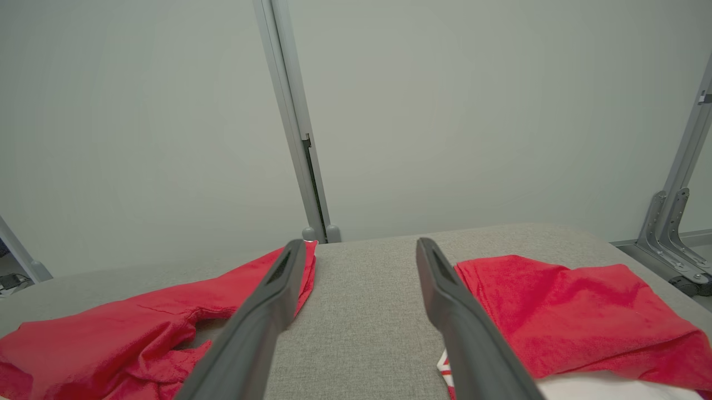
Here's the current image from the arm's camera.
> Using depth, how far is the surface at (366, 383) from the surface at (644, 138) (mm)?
931
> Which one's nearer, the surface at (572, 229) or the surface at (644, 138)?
surface at (572, 229)
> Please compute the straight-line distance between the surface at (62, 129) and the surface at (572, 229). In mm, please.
1174
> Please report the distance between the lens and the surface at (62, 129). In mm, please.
692
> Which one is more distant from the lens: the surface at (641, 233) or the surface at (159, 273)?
surface at (641, 233)
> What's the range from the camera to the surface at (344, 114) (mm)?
672
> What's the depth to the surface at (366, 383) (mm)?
229
